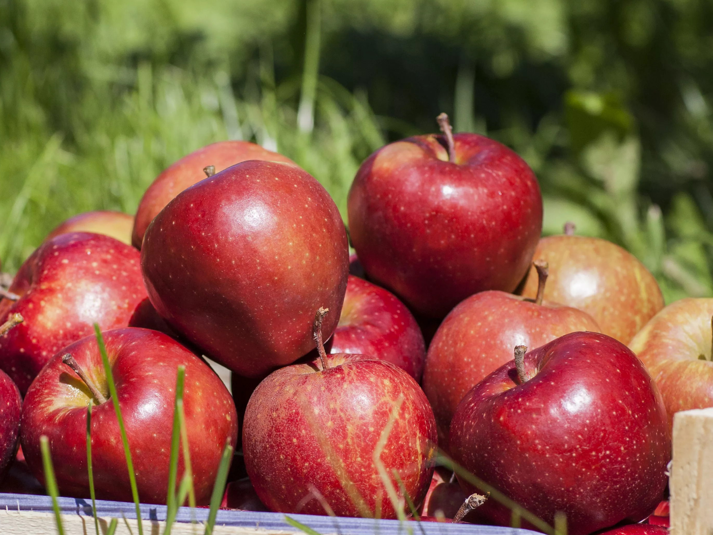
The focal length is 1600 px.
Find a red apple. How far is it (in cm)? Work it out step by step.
Pixel: (568, 435)
Edge pixels: (452, 427), (669, 441)
Size in pixels = √((669 - 452)² + (441 - 427)²) = 217 px
True size ≈ 8.0 cm
Depth = focal length · true size / size in pixels = 1600 · 8.0 / 217 = 59.0 cm
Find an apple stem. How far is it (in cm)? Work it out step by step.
Pixel: (320, 337)
Edge pixels: (318, 309), (321, 372)
Size in pixels = √((321 - 318)² + (372 - 309)²) = 63 px
True size ≈ 2.4 cm
Depth = focal length · true size / size in pixels = 1600 · 2.4 / 63 = 61.0 cm
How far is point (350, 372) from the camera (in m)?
0.599
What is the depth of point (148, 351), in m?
0.607
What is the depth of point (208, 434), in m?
0.599
